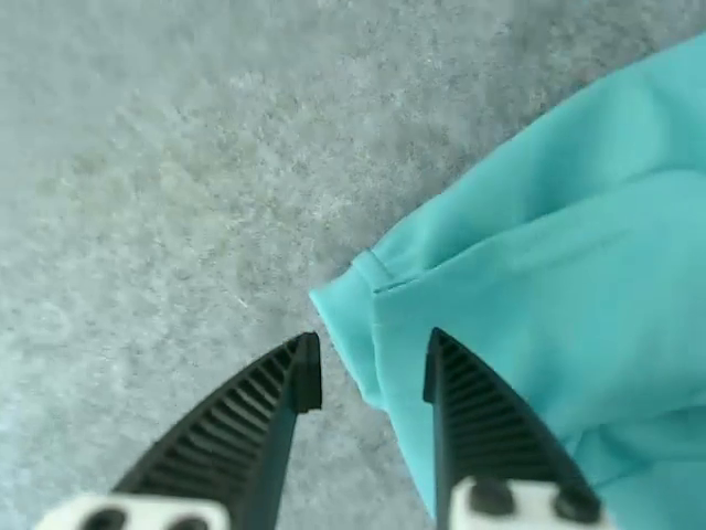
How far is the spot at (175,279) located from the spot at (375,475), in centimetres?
11.9 centimetres
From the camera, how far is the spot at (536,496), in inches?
2.9 inches
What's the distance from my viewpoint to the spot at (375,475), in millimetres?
193 millimetres
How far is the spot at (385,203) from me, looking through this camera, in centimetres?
20.2 centimetres
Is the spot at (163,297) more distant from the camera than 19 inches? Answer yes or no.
No
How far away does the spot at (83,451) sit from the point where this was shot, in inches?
8.9 inches
